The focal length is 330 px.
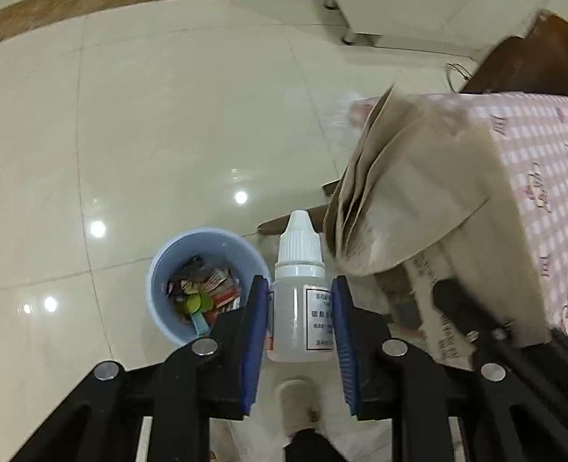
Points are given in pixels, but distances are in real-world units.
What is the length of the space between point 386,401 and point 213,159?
922 millimetres

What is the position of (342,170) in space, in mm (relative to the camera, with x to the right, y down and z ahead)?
(187, -193, 1029)

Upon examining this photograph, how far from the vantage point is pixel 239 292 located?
0.78 metres

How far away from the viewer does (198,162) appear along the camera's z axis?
91.0 centimetres

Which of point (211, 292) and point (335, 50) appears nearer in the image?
point (211, 292)

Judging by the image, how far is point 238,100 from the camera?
3.242 ft

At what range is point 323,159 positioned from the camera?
40.15 inches

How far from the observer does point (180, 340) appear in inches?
23.09

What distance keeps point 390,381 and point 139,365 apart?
2.793 feet

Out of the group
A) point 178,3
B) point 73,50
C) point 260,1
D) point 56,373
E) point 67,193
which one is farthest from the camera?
point 260,1

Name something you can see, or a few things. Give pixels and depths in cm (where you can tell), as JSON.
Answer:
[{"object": "light blue trash bin", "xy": [171, 272]}, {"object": "brown chair", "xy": [547, 57], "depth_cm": 31.0}, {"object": "small white dropper bottle", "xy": [300, 301], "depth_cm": 11.2}]

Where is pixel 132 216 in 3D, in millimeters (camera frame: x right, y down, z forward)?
(-413, -34, 829)

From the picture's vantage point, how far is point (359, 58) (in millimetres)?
1175

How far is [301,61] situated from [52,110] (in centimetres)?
89.9

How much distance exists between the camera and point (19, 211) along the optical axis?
73.1 cm

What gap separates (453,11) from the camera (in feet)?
3.26

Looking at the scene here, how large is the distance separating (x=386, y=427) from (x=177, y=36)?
4.943 feet

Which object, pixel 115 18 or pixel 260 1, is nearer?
pixel 115 18
